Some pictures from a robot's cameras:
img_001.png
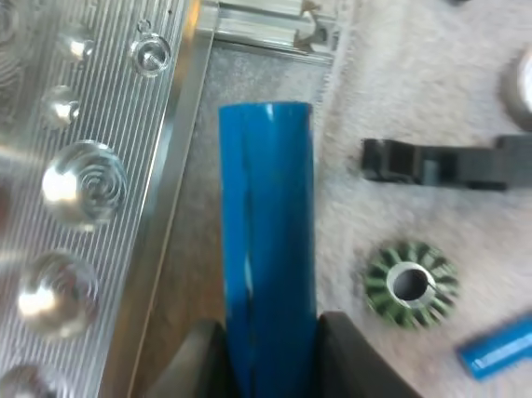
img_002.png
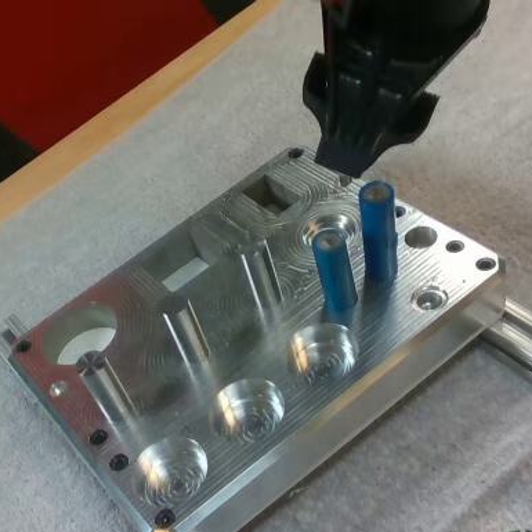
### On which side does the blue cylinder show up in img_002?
right

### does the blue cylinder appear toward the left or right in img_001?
right

